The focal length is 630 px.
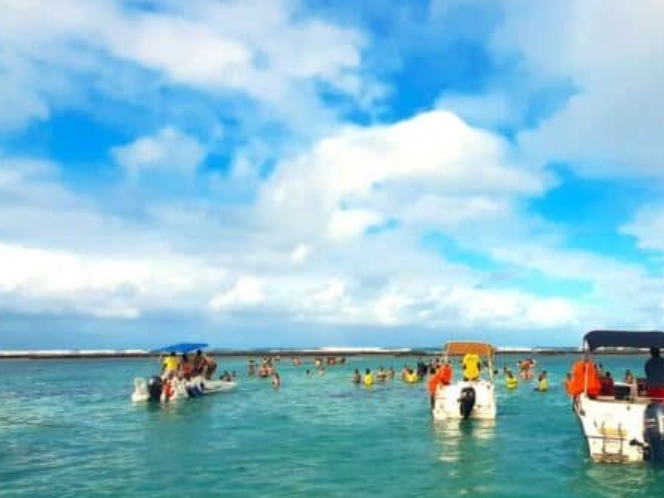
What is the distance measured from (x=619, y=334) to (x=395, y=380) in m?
44.7

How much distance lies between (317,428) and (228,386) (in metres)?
24.7

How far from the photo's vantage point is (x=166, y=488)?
18.7 meters

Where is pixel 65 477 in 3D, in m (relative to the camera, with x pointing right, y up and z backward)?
(-7.46, -6.87, -21.15)

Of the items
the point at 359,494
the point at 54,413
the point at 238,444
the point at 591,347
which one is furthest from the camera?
the point at 54,413

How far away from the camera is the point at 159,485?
63.0ft

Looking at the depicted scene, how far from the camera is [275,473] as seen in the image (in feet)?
65.7

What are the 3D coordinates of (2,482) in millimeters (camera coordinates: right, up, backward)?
(-8984, -6755, -20840)

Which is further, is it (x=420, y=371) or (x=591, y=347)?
(x=420, y=371)

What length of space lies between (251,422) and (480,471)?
55.3 ft

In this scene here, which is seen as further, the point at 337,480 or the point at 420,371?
the point at 420,371

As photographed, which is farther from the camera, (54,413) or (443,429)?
(54,413)

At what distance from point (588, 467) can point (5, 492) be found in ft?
53.6

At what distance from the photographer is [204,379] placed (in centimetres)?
5056

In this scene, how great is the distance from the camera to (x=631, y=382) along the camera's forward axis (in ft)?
69.1

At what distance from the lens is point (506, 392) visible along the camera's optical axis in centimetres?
4943

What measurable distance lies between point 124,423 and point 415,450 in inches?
704

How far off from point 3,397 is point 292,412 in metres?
30.1

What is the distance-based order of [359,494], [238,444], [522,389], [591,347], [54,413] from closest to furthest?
[359,494]
[591,347]
[238,444]
[54,413]
[522,389]

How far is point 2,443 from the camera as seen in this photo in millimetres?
29033

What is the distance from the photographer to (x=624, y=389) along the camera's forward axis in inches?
762

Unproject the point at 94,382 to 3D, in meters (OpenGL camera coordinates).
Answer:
(-24.99, -15.20, -78.73)

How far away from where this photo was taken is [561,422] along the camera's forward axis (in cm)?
2984
